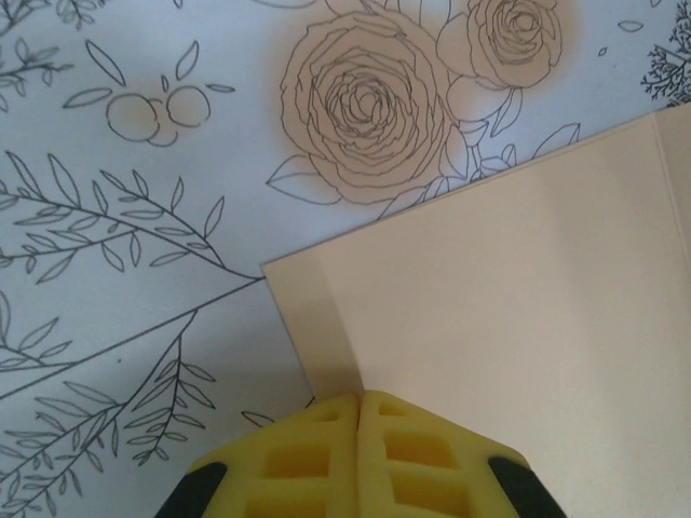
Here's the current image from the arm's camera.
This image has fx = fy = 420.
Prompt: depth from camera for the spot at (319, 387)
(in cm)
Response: 9.3 centimetres.

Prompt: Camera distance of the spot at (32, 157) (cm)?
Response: 7.7 centimetres.

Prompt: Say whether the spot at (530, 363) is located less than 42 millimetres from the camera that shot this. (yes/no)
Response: No.

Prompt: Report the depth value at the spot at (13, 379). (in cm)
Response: 7.9 centimetres.

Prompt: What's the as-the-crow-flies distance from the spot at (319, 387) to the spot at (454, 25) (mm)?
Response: 88 millimetres.

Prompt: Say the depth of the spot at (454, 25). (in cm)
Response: 9.6 centimetres.

